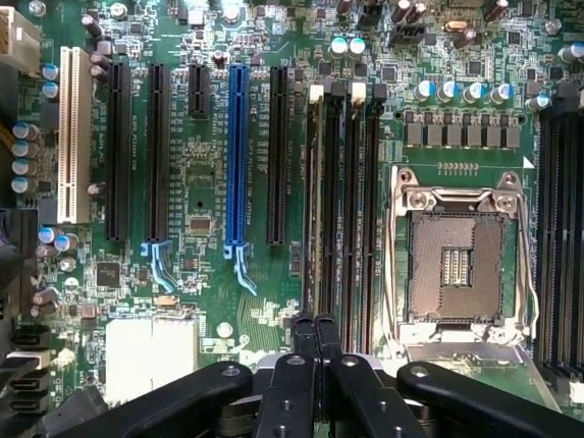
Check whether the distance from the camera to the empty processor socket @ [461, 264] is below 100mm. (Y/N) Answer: N.
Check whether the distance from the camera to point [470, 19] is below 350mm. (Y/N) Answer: Y.
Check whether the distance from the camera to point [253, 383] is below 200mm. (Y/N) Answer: Y.
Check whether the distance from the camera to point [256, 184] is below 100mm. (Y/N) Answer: N.
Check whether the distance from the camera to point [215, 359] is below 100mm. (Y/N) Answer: N.
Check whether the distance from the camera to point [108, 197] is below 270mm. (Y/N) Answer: Y.
